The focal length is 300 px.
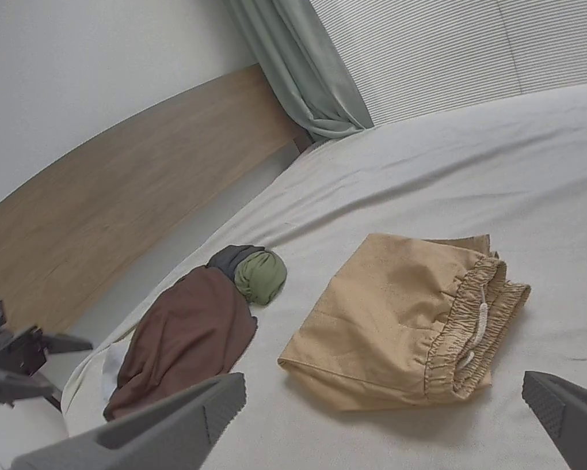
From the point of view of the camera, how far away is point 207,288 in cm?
61.2

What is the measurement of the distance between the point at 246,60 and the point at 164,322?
120.9 cm

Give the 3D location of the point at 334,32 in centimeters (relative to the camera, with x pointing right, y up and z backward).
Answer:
(13.6, 91.5, -119.1)

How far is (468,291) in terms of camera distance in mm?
253

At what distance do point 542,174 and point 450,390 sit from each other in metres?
0.417

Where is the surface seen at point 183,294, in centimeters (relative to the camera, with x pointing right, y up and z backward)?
(-22.5, -11.8, -61.0)

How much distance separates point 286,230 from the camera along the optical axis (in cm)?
73.3

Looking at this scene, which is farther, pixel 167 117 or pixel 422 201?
pixel 167 117

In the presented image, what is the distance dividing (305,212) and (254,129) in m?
0.654

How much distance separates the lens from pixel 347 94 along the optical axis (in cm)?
123.2

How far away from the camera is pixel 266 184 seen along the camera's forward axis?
1.354 meters

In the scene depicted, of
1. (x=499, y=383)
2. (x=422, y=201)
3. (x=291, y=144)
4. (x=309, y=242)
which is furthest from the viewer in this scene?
(x=291, y=144)

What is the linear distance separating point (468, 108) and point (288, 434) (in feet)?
3.525

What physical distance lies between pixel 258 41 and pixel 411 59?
667 mm

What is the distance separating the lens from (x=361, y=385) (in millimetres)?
269

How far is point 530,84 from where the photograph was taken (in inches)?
31.26

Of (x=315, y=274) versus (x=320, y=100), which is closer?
(x=315, y=274)

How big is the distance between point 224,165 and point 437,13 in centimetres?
101.7

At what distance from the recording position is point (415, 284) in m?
0.318

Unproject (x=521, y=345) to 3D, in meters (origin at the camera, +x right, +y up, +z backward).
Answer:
(0.211, -0.112, -0.220)

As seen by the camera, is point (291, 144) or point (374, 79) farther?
point (291, 144)

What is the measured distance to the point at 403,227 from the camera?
49.3 cm

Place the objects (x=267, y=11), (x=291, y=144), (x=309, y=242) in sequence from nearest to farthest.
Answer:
(x=309, y=242) < (x=267, y=11) < (x=291, y=144)
